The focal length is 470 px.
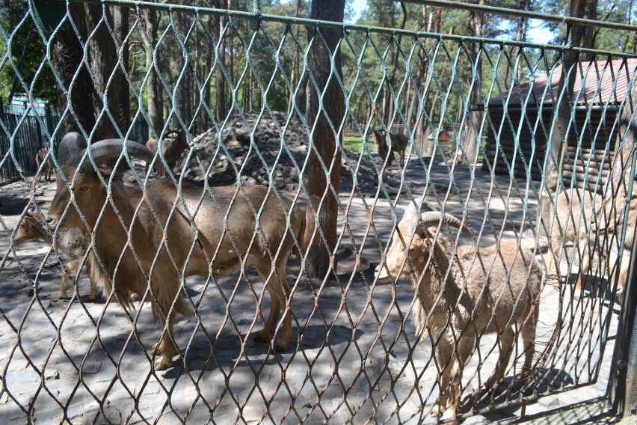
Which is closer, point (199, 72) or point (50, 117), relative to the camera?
point (50, 117)

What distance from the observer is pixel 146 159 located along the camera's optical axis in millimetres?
3623

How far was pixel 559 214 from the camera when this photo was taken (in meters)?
7.18

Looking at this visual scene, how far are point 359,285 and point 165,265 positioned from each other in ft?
9.95

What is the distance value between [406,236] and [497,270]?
1.00 metres

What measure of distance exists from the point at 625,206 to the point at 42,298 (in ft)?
19.8

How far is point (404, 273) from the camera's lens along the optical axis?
3422 mm

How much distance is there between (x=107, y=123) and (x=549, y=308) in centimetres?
802

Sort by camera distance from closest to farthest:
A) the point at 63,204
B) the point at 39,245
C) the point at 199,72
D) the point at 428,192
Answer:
the point at 63,204 → the point at 39,245 → the point at 428,192 → the point at 199,72

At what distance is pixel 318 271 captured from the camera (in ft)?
21.3

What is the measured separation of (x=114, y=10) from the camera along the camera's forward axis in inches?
551

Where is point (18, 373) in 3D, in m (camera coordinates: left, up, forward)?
(2.55, -1.37, 3.98)

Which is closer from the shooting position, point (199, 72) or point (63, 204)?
point (63, 204)

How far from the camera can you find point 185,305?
4387 millimetres

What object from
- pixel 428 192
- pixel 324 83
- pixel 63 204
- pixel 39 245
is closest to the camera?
pixel 63 204

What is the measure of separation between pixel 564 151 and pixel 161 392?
3.47m

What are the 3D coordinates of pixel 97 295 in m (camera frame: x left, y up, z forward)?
(2.71, -1.02, 5.75)

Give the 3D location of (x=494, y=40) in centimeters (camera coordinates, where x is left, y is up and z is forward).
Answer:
(-96, 94, 255)

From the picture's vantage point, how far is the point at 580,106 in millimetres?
14609

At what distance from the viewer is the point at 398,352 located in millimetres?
4555

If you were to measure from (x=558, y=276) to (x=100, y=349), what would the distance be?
4022mm

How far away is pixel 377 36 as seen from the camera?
38.6 meters

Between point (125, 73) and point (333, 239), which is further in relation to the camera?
point (333, 239)
